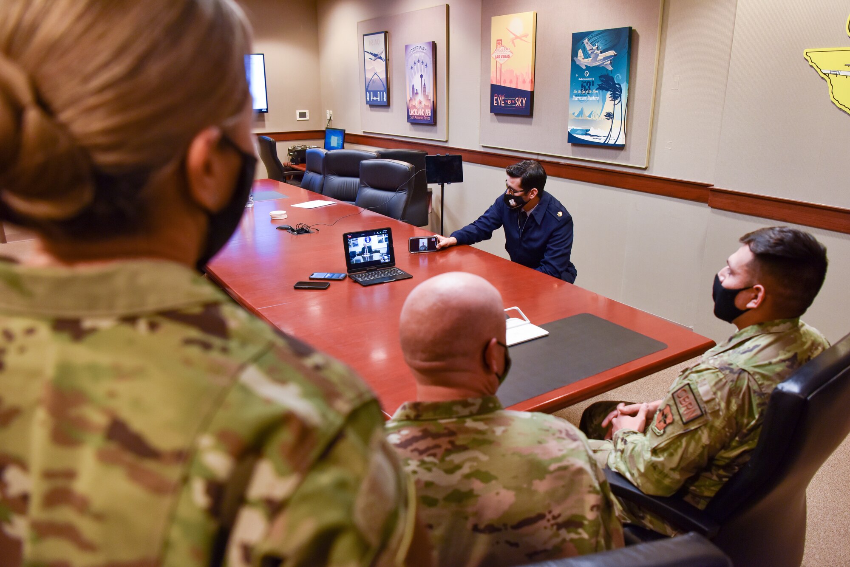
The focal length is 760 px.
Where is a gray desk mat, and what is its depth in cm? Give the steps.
Location: (571, 356)
Edges: (500, 388), (658, 340)
Apparent size = sqrt((658 - 500)^2 + (388 - 340)^2) = 165 px
Physical size ≈ 68.2 cm
Depth = focal length * physical size / apparent size = 760 * 68.2 / 165 = 314.1 cm
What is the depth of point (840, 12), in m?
4.136
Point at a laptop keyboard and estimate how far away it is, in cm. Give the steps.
Location: (377, 274)
Edges: (351, 277), (405, 272)
Apparent size = sqrt((405 - 351)^2 + (277 - 272)^2) = 54 px
Physical size ≈ 28.9 cm
Depth = focal length * physical size / apparent size = 760 * 28.9 / 54 = 406.7 cm
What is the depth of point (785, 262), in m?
2.651
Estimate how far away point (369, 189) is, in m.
6.099
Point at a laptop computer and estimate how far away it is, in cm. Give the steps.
Location: (371, 256)
Edges: (348, 232), (393, 280)
Apparent size = sqrt((393 - 348)^2 + (280 - 232)^2) = 66 px
Physical size ≈ 35.2 cm
Depth = focal length * physical size / apparent size = 760 * 35.2 / 66 = 405.3 cm
